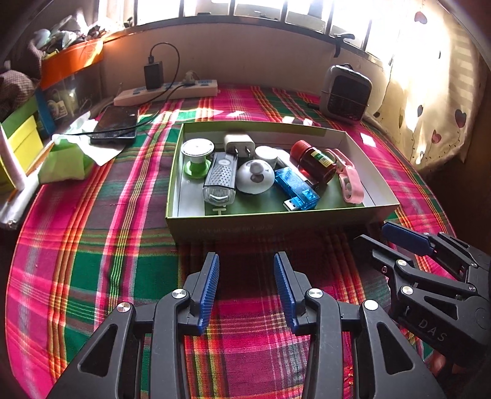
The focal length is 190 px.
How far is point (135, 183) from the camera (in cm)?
19.0
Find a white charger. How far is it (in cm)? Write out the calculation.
Pixel: (241, 144)
Opposite edges: (224, 145), (255, 145)
Apparent size = 255 - 224 = 31 px
Actual size ≈ 3.5 cm
Depth = focal length × actual size / apparent size = 190 × 3.5 / 31 = 21.5 cm
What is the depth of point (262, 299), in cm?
13.1
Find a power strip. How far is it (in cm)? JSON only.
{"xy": [137, 96], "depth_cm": 32.5}
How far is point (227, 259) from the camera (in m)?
0.149
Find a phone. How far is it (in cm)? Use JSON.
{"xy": [118, 118], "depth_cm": 25.2}
